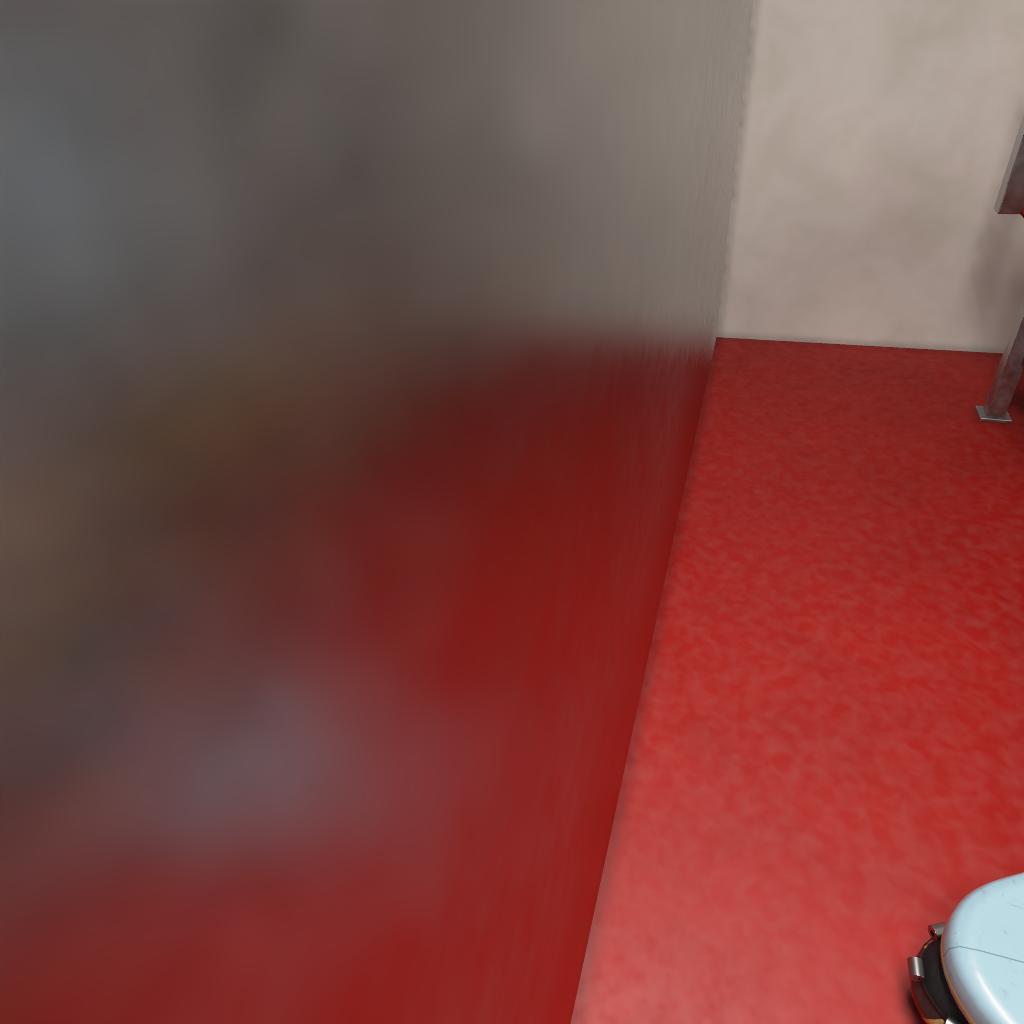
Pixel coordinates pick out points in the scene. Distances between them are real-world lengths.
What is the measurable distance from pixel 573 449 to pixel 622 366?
0.919 feet

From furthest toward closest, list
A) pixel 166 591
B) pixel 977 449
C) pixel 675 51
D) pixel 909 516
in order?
pixel 977 449
pixel 909 516
pixel 675 51
pixel 166 591

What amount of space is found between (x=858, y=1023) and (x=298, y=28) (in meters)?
1.763

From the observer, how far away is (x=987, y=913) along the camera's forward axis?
125.8 cm

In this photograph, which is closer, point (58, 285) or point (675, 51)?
point (58, 285)

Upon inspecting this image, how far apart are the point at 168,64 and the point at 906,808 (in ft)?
6.589

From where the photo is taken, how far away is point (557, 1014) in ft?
3.871

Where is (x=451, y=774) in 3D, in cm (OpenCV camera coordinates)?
(-4.1, 18.0, 48.3)

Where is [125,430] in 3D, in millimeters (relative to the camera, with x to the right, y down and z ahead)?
(-102, -22, 186)

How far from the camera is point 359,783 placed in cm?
34.8

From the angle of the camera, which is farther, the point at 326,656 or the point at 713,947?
the point at 713,947

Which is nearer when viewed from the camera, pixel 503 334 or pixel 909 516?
pixel 503 334

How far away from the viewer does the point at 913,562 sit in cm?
238.0

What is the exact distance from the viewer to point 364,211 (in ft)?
0.933

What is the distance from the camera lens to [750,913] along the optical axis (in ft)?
5.008

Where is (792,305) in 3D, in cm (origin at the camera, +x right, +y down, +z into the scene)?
(149.1, -109.8, 374.8)

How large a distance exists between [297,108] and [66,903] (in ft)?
0.816

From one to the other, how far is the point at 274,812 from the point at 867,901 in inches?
66.39

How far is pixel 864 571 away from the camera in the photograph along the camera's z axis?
7.746 feet

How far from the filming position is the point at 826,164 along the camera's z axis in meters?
3.331

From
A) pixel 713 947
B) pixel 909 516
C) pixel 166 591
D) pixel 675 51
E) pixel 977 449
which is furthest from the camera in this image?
pixel 977 449

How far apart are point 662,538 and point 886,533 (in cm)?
100.6

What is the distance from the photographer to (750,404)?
3326 mm
